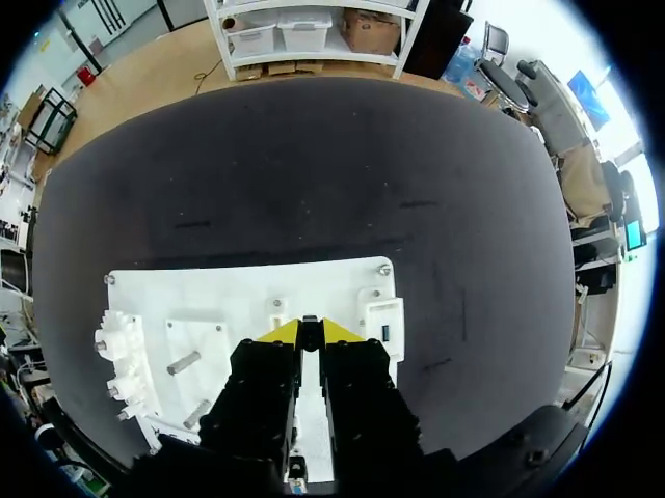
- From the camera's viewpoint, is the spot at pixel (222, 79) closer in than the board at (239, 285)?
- No
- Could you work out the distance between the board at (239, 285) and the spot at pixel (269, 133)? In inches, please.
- About 5.9 in apart.
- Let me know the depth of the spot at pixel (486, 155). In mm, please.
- Roughly 213 mm.
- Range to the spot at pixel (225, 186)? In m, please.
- Somewhere near 0.187 m.
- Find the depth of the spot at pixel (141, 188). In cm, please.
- It's 18.2 cm away.
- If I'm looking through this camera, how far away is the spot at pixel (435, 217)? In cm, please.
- It's 19.2 cm away.
